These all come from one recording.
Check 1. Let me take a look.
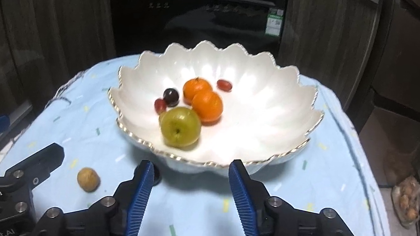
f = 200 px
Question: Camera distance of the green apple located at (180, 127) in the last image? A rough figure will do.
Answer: 8 inches

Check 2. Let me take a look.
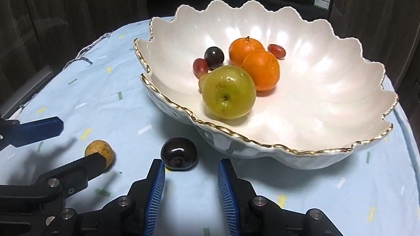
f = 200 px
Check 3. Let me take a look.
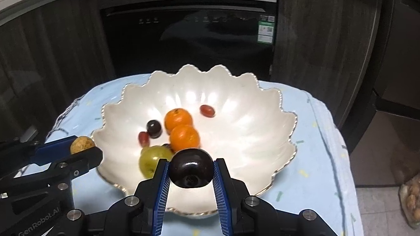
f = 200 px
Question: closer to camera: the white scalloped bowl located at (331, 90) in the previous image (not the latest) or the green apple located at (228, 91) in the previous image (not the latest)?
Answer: The green apple

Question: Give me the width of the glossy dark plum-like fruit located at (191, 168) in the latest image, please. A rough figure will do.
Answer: 1 inch

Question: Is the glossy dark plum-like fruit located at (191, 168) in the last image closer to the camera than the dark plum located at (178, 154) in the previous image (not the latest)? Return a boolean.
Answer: True

